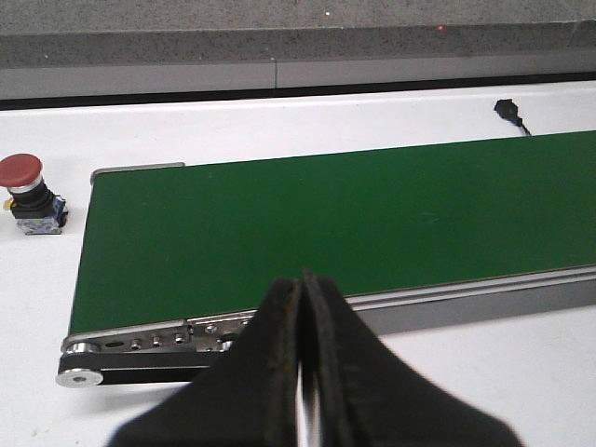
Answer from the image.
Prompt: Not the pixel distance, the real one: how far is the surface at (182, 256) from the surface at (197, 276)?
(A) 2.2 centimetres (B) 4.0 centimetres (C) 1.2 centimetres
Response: A

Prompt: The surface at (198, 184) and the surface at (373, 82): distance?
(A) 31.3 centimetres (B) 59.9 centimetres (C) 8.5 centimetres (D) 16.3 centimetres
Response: A

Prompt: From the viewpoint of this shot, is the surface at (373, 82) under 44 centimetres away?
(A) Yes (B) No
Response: B

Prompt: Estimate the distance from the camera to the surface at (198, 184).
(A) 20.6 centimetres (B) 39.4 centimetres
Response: B

